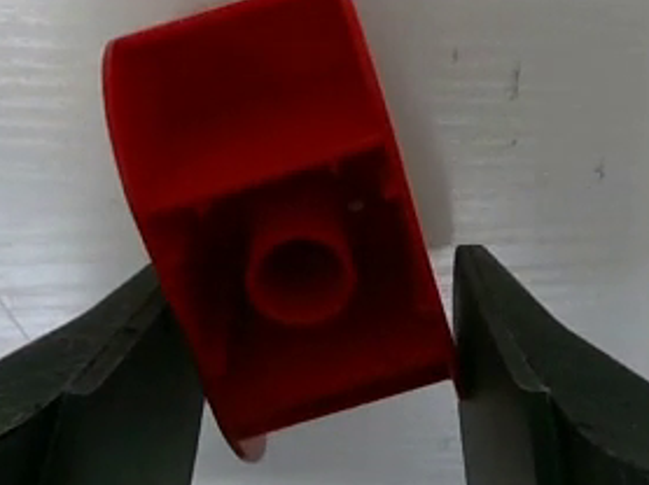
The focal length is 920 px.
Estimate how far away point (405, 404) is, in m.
0.167
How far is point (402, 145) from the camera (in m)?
0.150
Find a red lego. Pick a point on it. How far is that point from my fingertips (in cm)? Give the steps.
Where the fingertips would meet: pixel (332, 262), depth ≈ 14.9 cm
Red lego: pixel (262, 173), depth ≈ 11.1 cm
Ahead = object depth - fingertip depth = 11.1 - 14.9 = -3.8 cm
Right of the fingertips ≈ -0.7 cm
Down from the fingertips ≈ -1.6 cm
Distance = √(ahead² + right² + down²) = √((-3.8)² + (-0.7)² + (-1.6)²) = 4.2 cm
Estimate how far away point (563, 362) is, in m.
0.093
